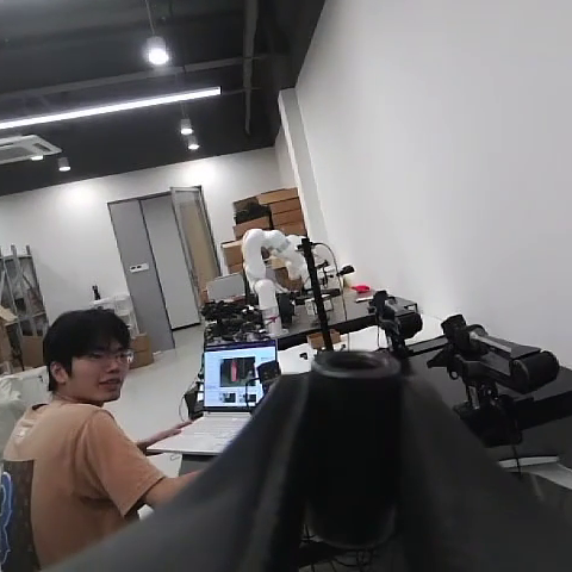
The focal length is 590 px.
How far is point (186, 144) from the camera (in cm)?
728.5
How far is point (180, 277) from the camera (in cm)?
732.3
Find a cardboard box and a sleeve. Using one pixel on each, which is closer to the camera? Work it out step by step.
Cardboard box: at (279, 196), depth: about 614.4 cm
Sleeve: at (120, 471), depth: about 141.8 cm
Comparison: 141.8 < 614.4
Answer: sleeve
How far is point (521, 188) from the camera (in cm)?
180.0
